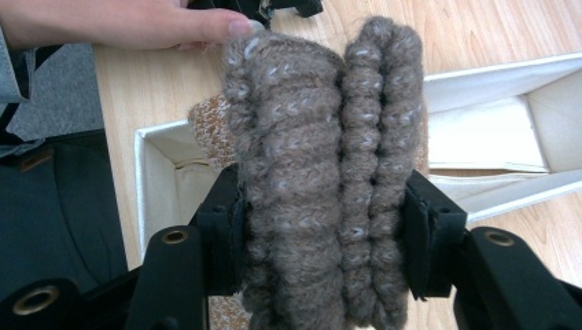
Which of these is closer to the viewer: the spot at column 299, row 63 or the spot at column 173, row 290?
the spot at column 173, row 290
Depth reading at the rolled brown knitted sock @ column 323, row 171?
75 mm
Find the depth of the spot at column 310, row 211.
73 mm
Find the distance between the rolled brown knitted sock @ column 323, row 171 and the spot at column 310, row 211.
10 mm
